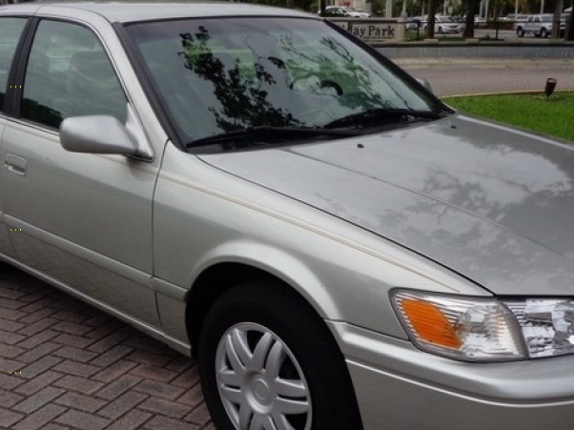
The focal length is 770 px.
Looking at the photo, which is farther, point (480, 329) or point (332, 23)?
point (332, 23)

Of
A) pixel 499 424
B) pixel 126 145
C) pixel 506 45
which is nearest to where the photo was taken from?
pixel 499 424

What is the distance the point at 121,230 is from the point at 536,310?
5.60 ft

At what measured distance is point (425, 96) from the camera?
3.99 metres

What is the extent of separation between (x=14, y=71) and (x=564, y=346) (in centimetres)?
300

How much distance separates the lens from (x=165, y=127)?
9.97 ft

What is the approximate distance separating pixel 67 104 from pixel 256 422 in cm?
175

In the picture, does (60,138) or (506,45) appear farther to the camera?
(506,45)

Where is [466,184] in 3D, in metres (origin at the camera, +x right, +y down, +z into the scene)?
(0.66, -0.11, 2.80)

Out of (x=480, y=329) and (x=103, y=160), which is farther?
(x=103, y=160)

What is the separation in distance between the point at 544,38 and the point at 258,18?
51.9 metres

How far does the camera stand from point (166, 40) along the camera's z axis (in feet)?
11.2

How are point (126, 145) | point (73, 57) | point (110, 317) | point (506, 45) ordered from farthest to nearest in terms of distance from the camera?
point (506, 45) > point (110, 317) > point (73, 57) > point (126, 145)

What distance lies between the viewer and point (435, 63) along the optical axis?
25299 millimetres

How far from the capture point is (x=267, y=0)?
4108 cm

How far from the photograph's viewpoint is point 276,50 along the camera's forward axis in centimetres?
361

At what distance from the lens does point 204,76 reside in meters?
3.29

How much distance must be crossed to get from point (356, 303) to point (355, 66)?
1.81 meters

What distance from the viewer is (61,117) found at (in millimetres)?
3575

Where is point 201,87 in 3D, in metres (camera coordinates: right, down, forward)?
(-0.35, -0.53, 3.25)

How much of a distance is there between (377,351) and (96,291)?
1.65m

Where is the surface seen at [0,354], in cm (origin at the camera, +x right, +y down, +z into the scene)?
(-144, 70, 386)

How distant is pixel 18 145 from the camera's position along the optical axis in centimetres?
372
